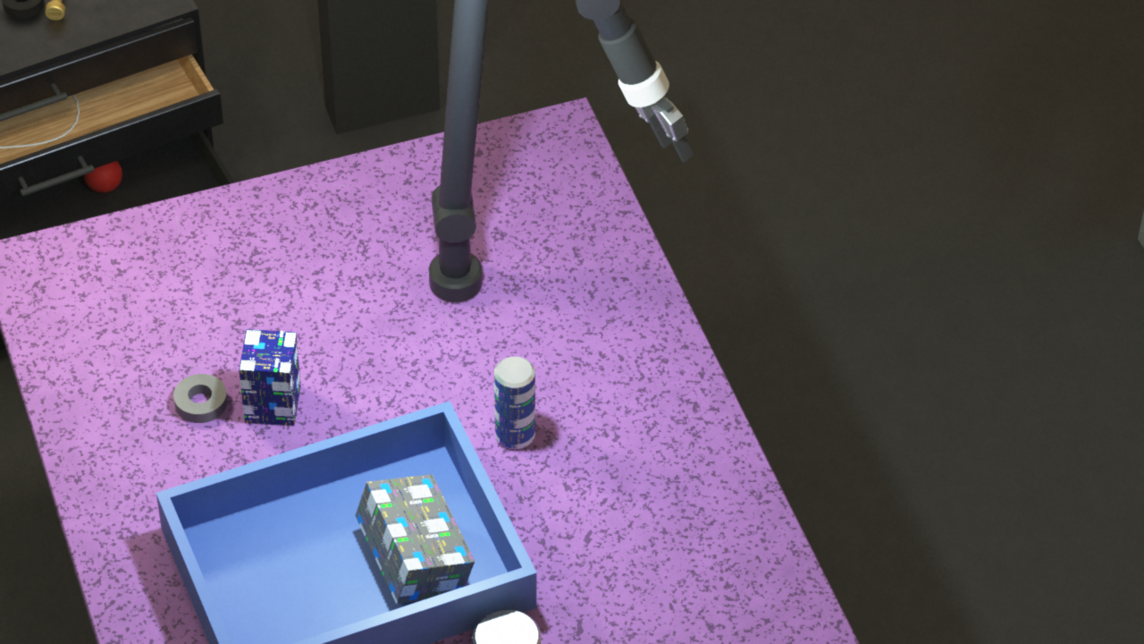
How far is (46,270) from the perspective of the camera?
4362 mm

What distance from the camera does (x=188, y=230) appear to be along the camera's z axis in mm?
4414

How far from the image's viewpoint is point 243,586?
4007mm

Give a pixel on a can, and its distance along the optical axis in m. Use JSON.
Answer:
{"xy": [515, 402], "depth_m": 4.084}

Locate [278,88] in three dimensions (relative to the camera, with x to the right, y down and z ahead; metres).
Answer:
(-0.509, -0.403, 5.476)

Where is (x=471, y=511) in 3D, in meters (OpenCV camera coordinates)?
(-0.130, 0.245, 4.089)

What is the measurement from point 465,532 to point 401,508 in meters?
0.11

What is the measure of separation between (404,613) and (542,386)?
0.47m

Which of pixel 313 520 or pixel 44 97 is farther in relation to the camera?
pixel 44 97

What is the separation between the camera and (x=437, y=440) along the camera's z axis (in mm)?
4144

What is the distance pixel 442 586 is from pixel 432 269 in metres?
0.54

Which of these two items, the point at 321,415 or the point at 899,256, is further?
the point at 899,256

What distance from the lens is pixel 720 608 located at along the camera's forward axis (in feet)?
13.10

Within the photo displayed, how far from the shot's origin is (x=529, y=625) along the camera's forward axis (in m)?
3.93

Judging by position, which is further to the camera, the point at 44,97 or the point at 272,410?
the point at 44,97

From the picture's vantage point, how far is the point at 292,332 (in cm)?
414.5

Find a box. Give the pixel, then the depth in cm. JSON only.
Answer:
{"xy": [270, 377], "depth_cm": 411.0}

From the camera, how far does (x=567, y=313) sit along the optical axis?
14.165ft

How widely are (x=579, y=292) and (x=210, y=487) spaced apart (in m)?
0.62
